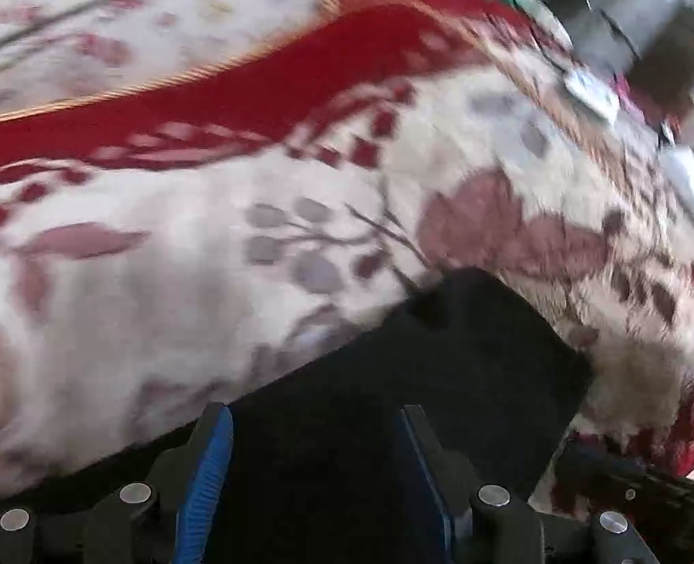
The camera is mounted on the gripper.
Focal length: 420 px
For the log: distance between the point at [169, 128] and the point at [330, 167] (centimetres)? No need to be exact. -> Best guess: 13 centimetres.
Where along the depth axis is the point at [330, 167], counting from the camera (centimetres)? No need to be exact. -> Looks like 31 centimetres.
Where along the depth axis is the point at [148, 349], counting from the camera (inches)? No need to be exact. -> 6 inches, roughly.
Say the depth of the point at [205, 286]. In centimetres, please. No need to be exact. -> 19 centimetres, roughly.
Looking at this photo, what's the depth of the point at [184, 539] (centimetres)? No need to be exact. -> Somewhere near 6 centimetres.
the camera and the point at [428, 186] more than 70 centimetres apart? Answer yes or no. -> No.
